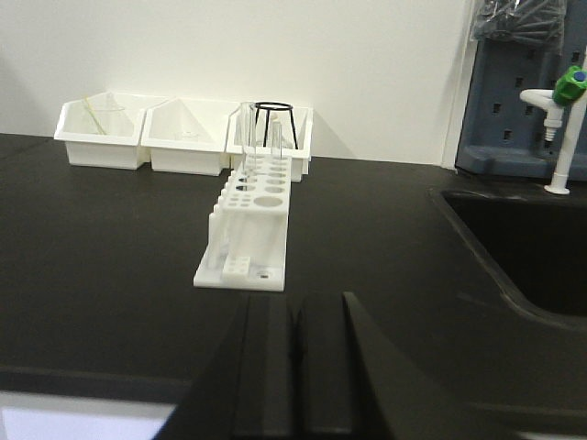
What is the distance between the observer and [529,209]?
0.85 m

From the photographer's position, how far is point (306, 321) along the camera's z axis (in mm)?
103

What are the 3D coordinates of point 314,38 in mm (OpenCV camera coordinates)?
(44, -356, 976)

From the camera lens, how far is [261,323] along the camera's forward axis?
10.1cm

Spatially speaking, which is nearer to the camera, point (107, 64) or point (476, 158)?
point (476, 158)

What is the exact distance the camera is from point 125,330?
416mm

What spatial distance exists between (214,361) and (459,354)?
38.3 cm

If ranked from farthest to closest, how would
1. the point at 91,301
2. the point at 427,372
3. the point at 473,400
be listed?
the point at 91,301 → the point at 427,372 → the point at 473,400

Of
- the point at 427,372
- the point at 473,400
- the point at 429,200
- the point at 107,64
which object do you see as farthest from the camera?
the point at 107,64

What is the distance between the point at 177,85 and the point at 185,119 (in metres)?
0.08

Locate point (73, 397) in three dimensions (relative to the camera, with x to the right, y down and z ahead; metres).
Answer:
(-0.178, 0.156, 0.371)

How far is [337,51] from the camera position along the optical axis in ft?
3.23

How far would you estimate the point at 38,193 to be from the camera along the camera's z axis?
0.72 m

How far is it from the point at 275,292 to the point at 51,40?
84.9 centimetres

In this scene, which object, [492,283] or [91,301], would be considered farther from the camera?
[492,283]

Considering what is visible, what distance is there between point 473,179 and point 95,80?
2.793ft

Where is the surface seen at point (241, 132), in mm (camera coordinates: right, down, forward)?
(-102, -144, 899)

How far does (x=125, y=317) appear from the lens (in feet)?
1.43

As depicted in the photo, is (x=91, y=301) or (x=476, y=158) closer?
(x=91, y=301)

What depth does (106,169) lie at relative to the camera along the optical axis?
86.2 cm

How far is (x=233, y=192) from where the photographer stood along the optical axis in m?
0.50

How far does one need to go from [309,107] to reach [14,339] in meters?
0.77

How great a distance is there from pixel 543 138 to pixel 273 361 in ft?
3.50
